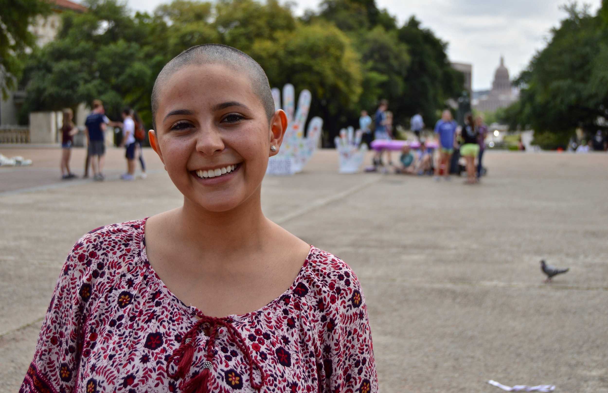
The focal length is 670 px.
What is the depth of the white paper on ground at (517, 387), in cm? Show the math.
Edges: (487, 383), (555, 388)
Physical size ≈ 35.6 cm
Size in the image = √((555 - 487)² + (388 - 383)²) = 68 px
Distance = focal length · physical size / size in the image = 670 · 35.6 / 68 = 350.8 cm
